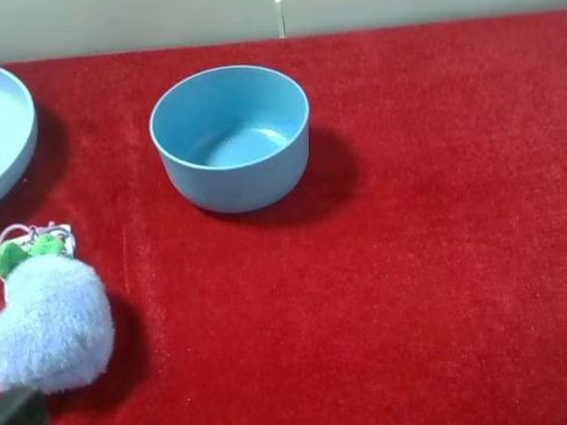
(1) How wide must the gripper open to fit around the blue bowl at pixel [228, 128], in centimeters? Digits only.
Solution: 10.8
